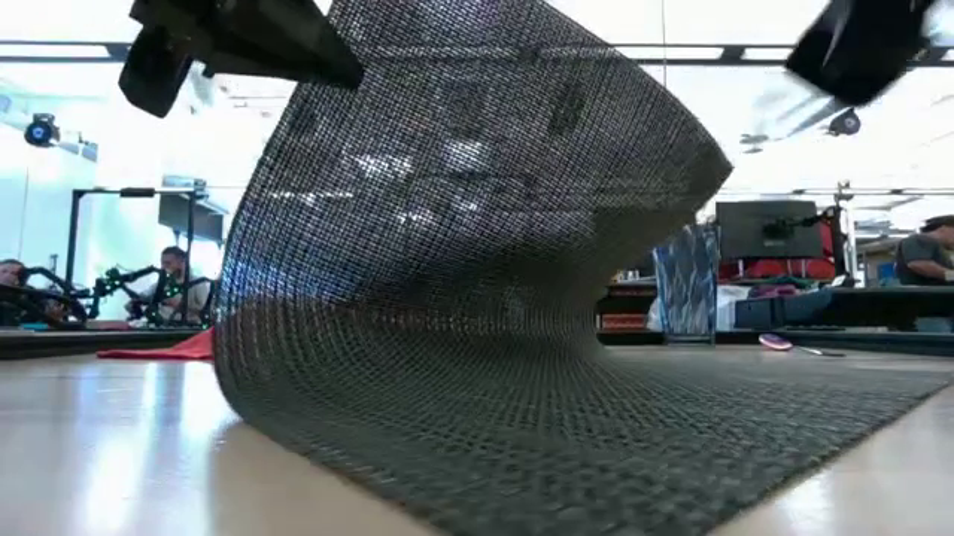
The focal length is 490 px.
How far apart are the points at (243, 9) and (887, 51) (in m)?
0.32
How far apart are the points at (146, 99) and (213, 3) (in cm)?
7.1
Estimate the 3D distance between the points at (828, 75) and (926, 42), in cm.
6.4
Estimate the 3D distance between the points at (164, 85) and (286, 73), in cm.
6.5
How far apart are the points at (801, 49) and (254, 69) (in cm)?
34.1
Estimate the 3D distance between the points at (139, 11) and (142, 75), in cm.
4.1
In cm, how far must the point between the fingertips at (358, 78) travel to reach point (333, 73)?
1.9
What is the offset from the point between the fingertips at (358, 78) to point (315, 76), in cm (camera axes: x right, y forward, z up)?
-2.0, -1.6, -0.5
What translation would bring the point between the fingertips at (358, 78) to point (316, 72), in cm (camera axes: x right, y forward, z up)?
-1.9, -1.8, -0.4
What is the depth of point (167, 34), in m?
0.26
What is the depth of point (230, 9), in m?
0.25
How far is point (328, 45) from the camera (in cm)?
26.2
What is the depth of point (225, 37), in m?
0.24
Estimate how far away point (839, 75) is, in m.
0.33
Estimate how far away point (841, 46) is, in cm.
24.4
